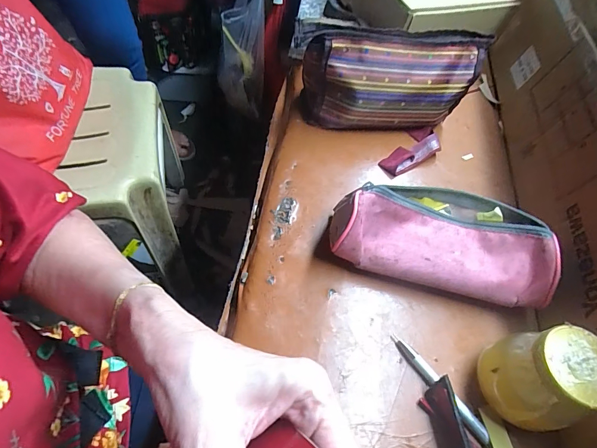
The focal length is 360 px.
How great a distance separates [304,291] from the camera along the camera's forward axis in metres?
0.350

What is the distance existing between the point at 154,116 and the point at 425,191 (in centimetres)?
60.9

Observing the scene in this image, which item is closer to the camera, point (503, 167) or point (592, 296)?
point (592, 296)

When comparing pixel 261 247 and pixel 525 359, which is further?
pixel 261 247

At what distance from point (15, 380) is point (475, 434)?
1.086 feet

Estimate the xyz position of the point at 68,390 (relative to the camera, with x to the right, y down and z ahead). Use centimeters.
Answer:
(-19.0, 13.7, 29.7)

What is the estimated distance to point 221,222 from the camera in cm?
111.2

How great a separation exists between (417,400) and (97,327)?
0.261 m

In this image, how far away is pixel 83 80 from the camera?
0.703 meters

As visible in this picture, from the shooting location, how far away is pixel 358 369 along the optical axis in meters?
0.316

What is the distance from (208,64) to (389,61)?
96.3 centimetres

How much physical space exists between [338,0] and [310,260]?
17.41 inches

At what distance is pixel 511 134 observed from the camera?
0.498m

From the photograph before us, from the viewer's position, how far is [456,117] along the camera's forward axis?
1.662ft

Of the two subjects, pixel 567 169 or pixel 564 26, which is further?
pixel 564 26

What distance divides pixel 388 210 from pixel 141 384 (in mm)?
328

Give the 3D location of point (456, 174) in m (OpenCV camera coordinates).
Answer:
(0.203, -0.063, 0.462)

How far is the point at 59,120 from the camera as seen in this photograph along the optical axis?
2.057 feet

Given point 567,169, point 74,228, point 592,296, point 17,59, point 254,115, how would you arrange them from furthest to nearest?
point 254,115 → point 17,59 → point 567,169 → point 592,296 → point 74,228

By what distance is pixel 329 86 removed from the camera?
1.413 ft

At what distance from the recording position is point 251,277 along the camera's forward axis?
14.14 inches

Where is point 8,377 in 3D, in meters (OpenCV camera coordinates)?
(-0.163, 0.086, 0.201)

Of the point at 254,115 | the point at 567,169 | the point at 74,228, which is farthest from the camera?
the point at 254,115
